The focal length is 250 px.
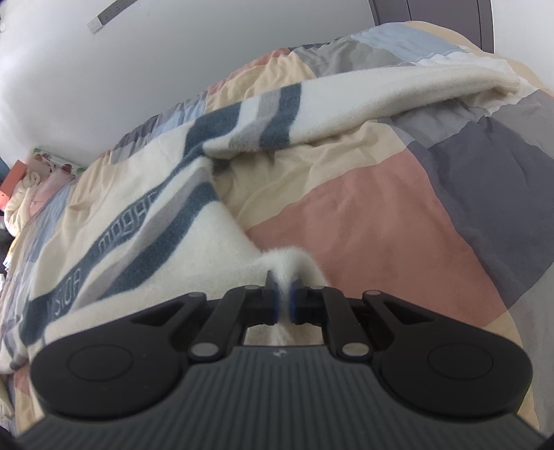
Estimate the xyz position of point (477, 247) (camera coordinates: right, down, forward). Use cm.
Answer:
(15.2, 2.7, 15.4)

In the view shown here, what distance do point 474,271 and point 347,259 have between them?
0.335 ft

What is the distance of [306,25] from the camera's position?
1233 mm

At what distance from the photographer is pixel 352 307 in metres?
0.085

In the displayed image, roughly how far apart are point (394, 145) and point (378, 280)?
0.147 m

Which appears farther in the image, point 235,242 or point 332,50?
point 332,50

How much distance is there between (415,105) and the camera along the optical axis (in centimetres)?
26.7

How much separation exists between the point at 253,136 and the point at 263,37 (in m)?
1.345

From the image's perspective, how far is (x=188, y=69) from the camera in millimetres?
1300

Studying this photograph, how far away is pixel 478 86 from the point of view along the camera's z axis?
225 mm

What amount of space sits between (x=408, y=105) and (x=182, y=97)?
1.505 m

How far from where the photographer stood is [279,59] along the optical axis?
0.511 meters

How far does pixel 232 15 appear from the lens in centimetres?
112.0

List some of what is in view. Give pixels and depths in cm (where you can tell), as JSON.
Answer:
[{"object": "patchwork quilt", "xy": [381, 225], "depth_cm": 20.0}, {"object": "fluffy cream sweater", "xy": [138, 215], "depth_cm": 32.5}, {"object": "socket strip", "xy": [107, 15]}]

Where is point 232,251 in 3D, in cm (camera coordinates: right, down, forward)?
(-3.7, 3.0, 19.5)

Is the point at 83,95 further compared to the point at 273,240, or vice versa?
the point at 83,95

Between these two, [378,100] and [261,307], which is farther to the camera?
[378,100]

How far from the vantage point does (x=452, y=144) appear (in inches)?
8.64
